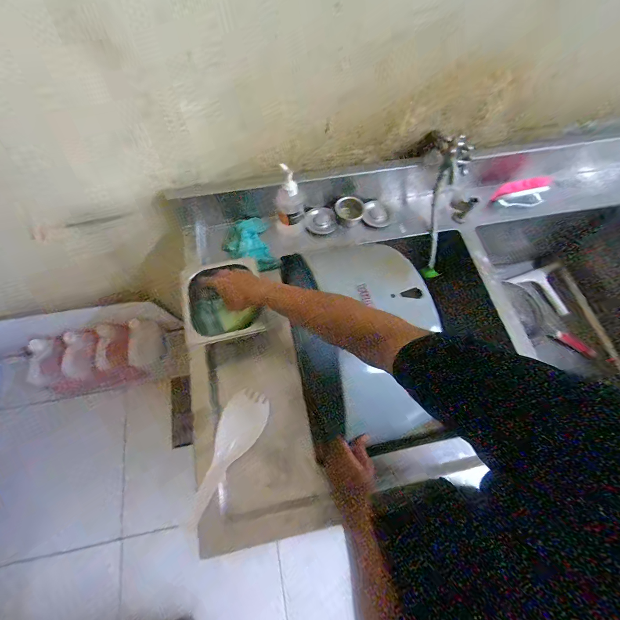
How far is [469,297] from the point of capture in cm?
79.5

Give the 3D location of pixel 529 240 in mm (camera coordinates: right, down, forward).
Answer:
(744, -236, 1059)

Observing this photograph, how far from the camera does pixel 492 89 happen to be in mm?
736

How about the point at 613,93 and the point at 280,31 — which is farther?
the point at 280,31

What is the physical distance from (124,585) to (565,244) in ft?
6.236

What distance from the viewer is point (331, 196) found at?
32.12 inches

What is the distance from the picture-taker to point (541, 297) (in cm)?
103.0

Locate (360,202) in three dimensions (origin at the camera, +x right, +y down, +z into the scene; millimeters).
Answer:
(131, -279, 807)

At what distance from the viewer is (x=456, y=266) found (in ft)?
2.687

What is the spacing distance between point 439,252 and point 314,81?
0.504 m

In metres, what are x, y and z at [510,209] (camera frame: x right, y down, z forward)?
(0.599, -0.300, 0.931)

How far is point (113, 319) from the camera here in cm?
127.9

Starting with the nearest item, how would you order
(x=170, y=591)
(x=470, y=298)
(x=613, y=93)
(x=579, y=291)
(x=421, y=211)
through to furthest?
(x=613, y=93) < (x=470, y=298) < (x=421, y=211) < (x=579, y=291) < (x=170, y=591)

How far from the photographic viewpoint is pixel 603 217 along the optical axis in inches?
30.87

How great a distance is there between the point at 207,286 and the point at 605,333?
1.199 m

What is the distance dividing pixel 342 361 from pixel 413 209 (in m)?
0.543

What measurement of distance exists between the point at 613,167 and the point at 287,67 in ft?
2.786

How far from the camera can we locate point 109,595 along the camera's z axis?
1.112 metres

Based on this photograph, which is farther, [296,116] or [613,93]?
[296,116]

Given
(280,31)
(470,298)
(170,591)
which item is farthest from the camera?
(170,591)

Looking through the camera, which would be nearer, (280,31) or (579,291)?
(280,31)

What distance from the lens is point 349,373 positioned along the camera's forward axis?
577 mm

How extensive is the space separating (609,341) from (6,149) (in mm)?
1816
